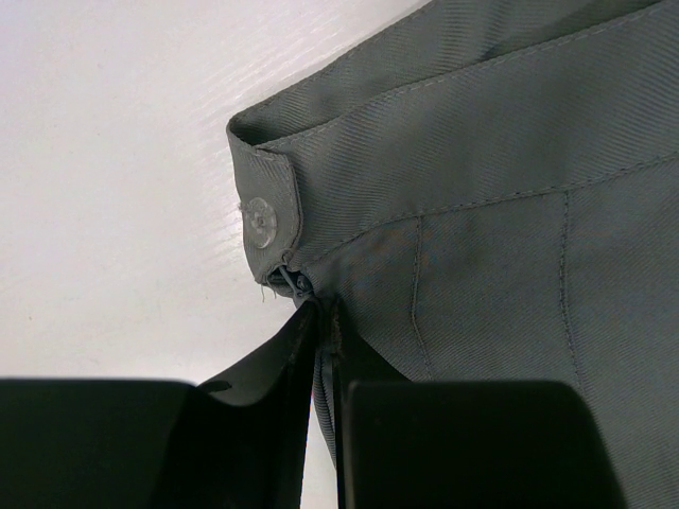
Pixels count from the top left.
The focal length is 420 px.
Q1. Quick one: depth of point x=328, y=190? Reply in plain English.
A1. Roughly 0.13 meters from the viewpoint.

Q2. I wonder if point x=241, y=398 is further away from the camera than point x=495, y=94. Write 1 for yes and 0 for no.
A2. 0

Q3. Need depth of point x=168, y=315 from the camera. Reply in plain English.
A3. It's about 0.17 meters away.

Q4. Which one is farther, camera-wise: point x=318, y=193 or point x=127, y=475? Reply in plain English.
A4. Point x=318, y=193, it's more distant.

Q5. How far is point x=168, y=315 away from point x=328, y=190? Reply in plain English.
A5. I'd say 0.09 meters.

